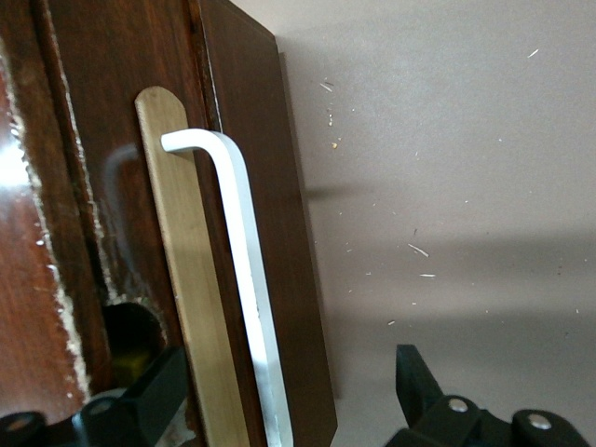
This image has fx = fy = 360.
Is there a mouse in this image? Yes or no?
No
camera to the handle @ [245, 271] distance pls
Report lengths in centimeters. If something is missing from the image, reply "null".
15.2 cm
